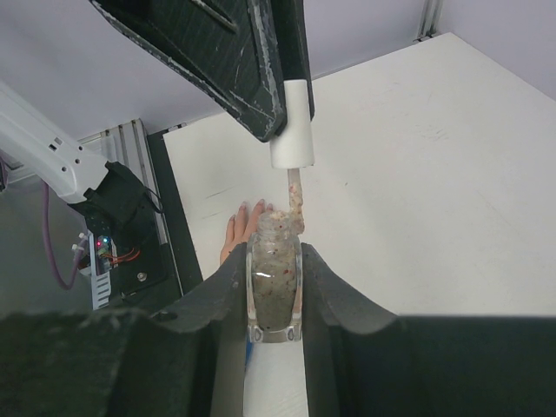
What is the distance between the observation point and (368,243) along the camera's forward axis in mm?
508

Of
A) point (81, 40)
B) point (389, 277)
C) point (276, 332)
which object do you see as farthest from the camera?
point (81, 40)

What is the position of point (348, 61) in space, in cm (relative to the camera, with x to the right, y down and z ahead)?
(17.6, -38.3, 85.3)

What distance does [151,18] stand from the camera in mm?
115

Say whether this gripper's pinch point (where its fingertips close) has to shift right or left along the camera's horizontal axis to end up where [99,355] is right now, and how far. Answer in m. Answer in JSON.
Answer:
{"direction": "left", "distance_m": 0.016}

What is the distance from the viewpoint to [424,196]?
54.3 centimetres

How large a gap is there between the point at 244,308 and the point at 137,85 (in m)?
0.710

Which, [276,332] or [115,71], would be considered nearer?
[276,332]

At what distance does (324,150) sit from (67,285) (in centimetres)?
48.5

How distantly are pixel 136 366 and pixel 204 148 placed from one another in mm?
657

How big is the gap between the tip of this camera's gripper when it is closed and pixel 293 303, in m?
0.033

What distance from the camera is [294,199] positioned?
0.407 feet

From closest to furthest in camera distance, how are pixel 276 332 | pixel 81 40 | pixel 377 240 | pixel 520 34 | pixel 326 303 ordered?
1. pixel 326 303
2. pixel 276 332
3. pixel 377 240
4. pixel 81 40
5. pixel 520 34

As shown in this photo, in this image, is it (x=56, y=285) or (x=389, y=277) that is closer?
(x=389, y=277)

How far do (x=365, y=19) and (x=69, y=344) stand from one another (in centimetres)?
90.5

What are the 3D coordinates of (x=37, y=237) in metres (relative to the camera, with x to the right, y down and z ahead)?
(-0.426, 0.044, 0.592)

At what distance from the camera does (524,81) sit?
2.179 ft

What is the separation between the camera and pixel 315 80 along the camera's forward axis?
756 millimetres

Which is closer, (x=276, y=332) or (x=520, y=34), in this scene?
(x=276, y=332)

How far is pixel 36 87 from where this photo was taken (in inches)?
24.72

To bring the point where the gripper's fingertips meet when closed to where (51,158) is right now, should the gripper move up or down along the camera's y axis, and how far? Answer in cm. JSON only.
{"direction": "up", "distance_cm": 8.1}

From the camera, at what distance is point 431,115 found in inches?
25.37

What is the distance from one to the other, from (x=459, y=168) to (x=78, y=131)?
0.758 meters

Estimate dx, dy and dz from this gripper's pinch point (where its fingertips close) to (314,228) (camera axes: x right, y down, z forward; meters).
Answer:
(0.058, 0.006, 0.385)

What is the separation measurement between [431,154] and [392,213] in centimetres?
14.7

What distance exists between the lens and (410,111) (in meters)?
0.658

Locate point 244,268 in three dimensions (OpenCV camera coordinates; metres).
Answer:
(-0.012, 0.019, 0.117)
